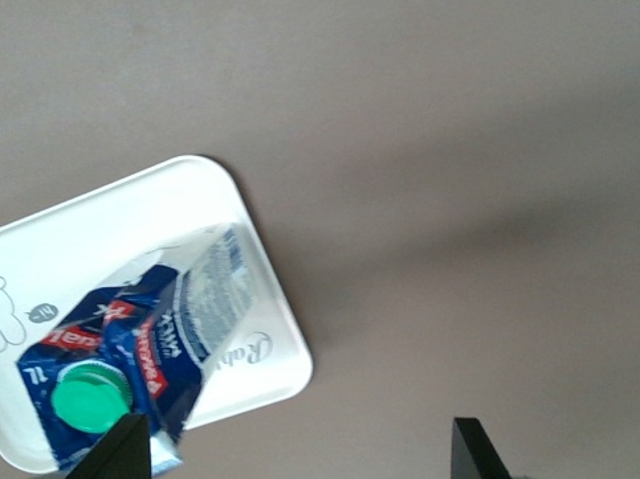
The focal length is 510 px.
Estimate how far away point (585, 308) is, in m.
0.42
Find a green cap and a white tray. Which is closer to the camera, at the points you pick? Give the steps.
Green cap: pixel (90, 397), depth ≈ 22.6 cm
White tray: pixel (35, 265), depth ≈ 41.5 cm
Compare the depths: 22.6 < 41.5
Answer: green cap
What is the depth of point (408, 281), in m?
0.42
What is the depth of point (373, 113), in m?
0.38
